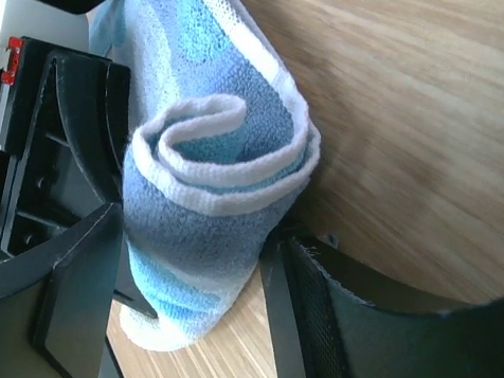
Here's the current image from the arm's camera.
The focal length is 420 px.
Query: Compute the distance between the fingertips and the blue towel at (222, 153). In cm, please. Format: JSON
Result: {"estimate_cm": 3.7}
